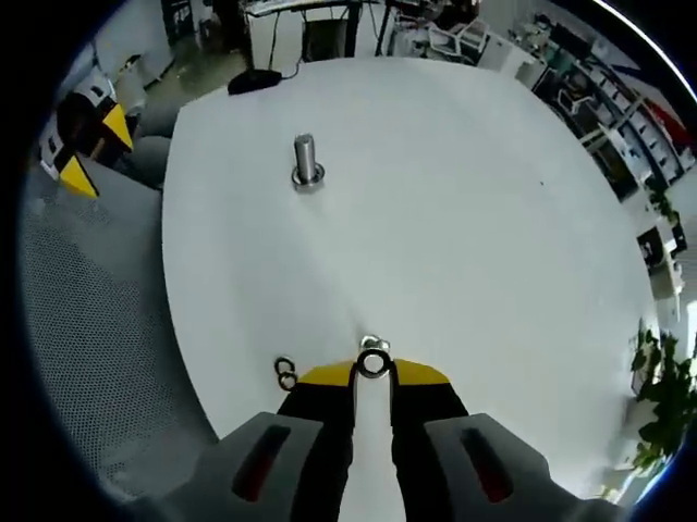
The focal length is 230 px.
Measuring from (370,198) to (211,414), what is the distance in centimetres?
28.5

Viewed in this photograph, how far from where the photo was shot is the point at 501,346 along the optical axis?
20.7 cm

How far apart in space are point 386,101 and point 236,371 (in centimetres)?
43.3

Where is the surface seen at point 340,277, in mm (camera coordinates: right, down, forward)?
(-24, 17, 212)

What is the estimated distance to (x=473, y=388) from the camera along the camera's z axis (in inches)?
7.39

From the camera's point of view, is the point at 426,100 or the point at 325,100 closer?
the point at 325,100

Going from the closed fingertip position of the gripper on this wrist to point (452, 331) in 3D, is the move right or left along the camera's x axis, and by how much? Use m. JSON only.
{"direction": "right", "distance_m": 0.073}

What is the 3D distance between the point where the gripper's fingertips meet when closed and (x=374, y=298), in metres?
0.084

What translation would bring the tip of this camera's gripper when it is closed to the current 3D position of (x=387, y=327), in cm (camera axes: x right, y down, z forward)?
(0.7, 0.6, 7.3)

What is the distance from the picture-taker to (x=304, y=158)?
0.198m

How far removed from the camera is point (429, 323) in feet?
0.680

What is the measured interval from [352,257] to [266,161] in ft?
0.548

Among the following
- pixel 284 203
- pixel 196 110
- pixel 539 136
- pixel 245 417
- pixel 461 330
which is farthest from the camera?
pixel 539 136

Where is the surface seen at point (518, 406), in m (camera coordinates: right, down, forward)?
(0.177, 0.171, 0.183)

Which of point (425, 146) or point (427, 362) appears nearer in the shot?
point (427, 362)

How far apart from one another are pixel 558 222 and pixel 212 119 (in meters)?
0.624

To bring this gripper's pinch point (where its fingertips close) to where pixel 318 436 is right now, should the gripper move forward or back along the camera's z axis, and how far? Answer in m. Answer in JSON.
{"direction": "back", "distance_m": 0.079}

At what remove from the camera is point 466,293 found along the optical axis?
22.3 centimetres

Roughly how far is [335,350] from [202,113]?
1.517 feet

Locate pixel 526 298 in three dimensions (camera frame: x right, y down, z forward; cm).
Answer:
(19.7, 4.8, 23.1)

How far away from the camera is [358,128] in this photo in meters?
0.289

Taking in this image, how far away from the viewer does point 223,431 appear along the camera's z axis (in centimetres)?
14.1

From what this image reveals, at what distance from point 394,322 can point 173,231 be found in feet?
0.894

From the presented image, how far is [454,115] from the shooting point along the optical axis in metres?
0.344

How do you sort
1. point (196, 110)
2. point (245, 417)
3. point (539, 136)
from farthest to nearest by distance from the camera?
1. point (539, 136)
2. point (196, 110)
3. point (245, 417)

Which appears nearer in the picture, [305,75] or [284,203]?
[284,203]

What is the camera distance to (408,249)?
23.1cm
